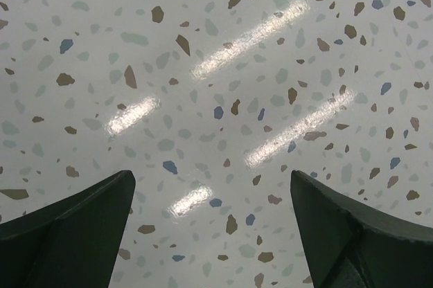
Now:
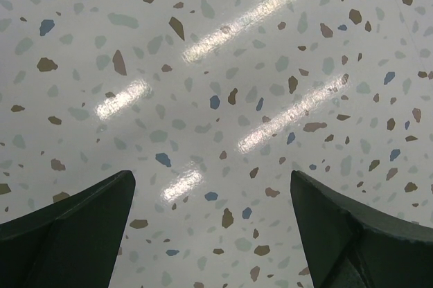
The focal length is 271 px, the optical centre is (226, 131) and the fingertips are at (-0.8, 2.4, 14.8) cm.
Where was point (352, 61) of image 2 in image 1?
[349, 73]
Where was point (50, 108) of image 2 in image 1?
[66, 119]
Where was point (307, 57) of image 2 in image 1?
[306, 70]
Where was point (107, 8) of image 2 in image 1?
[120, 28]
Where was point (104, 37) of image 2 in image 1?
[117, 54]
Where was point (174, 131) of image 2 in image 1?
[180, 140]
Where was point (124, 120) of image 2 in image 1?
[134, 129]
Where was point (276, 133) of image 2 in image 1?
[277, 141]
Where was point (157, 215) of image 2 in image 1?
[164, 221]
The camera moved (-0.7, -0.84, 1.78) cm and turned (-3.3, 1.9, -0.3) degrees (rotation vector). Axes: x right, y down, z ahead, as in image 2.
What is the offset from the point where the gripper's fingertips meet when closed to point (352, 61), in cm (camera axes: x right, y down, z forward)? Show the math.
In image 1: (349, 73)
Lens distortion: small
Corrected for the turn = (349, 73) rotated by (3.3, -1.9, 0.3) degrees = (340, 58)
Shift in x = 340 - 352 = -12 px
Pixels from centre = 340 - 226 = 114 px
Depth = (focal length * move right - pixels from centre * move ahead) / shift = (271 * (-0.7) - 114 * 1.78) / (-12) = (-189.7 - 202.92) / (-12) = -392.62 / (-12) = 32.7 cm
Right of the camera ~ 15.4 cm
Down from the camera ~ -8.4 cm
Offset = (right, down, depth) - fingertips = (15.4, -8.4, 32.7) - (-0.8, 2.4, 14.8) = (16.2, -10.8, 17.9) cm
If I closed now, would that point be between the fingertips? no
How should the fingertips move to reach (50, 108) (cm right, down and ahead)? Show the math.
In image 1: (66, 119)
Lens distortion: small
Corrected for the turn = (66, 119) rotated by (3.3, -1.9, 0.3) degrees = (53, 102)
Shift in y = 102 - 108 = -6 px, too small to triangulate
Depth by eye ~ 28.8 cm
Right of the camera ~ -19.0 cm
Down from the camera ~ -2.4 cm
Offset = (right, down, depth) - fingertips = (-19.0, -2.4, 28.8) - (-0.8, 2.4, 14.8) = (-18.2, -4.8, 14.0) cm
If I closed now, would that point be between the fingertips? no
